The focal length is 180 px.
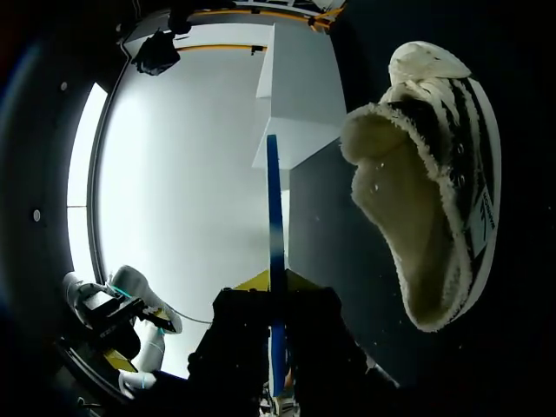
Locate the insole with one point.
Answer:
(275, 218)

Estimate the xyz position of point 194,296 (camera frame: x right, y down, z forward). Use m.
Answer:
(-0.768, 0.814, 1.386)

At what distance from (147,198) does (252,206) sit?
36.92 inches

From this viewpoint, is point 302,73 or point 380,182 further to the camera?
point 302,73

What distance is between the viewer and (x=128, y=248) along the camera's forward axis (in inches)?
49.07

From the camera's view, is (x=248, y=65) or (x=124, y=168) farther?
(x=248, y=65)

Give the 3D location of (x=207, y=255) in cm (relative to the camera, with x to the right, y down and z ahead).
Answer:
(-60.2, 41.2, 141.4)

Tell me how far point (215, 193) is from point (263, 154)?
1061mm

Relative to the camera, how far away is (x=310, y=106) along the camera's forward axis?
0.897 feet

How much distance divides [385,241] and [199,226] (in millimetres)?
1425

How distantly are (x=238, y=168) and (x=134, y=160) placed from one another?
1001mm

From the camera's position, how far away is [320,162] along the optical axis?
413 millimetres

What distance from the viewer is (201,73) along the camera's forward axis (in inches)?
50.30

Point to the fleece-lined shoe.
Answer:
(426, 192)

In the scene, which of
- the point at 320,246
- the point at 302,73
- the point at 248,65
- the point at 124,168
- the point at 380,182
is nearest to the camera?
the point at 380,182

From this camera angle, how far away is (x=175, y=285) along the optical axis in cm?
134.5

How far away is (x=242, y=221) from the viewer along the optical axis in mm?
1456

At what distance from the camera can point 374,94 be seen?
208mm

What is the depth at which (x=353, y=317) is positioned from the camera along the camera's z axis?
0.257 m
